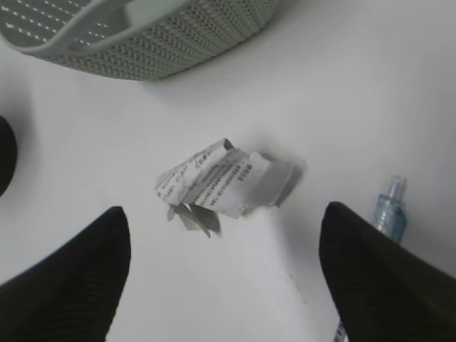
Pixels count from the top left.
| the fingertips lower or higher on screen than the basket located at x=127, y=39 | lower |
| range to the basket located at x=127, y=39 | 0.160 metres |
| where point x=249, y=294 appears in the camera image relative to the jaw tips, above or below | below |
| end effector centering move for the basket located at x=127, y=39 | 0.043 metres to the left, 0.056 metres up |
